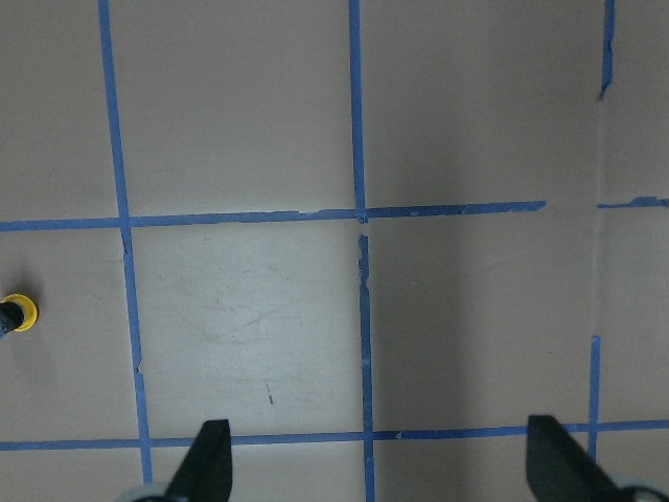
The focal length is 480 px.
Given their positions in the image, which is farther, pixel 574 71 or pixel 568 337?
pixel 568 337

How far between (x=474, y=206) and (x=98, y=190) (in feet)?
1.233

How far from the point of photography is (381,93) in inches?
18.54

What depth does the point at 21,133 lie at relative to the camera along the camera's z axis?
0.477 m

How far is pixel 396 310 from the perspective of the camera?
0.501 m

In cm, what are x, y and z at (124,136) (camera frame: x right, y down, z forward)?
(-20.9, -11.5, 47.7)

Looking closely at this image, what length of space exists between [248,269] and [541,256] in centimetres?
29.9

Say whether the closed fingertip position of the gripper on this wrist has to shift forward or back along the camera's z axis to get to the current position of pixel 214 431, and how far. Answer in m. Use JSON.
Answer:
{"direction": "back", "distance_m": 0.024}

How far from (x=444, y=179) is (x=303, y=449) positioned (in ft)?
1.053

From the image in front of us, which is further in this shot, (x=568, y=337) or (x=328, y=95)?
(x=568, y=337)

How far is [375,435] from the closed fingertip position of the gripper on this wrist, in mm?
386

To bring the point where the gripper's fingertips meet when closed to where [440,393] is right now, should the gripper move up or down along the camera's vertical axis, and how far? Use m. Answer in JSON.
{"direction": "down", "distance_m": 0.092}

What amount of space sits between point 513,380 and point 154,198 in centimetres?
41.5

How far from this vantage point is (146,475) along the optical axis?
1.728 feet

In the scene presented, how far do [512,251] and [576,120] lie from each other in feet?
0.462

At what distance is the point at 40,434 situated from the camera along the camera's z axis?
1.708 feet

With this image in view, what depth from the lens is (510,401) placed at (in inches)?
20.24

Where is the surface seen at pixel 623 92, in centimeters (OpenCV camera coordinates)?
(27.8, -15.6, 47.0)

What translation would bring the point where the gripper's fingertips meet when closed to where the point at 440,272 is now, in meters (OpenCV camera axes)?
(0.093, -0.038, 0.335)

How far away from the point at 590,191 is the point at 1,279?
1.983 feet

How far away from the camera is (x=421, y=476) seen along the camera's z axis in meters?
0.526

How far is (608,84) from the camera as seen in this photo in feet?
1.538

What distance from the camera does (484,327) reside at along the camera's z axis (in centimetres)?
50.3

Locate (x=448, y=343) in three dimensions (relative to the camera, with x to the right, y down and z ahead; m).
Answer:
(0.116, 0.094, 0.506)

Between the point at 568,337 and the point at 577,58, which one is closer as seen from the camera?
the point at 577,58
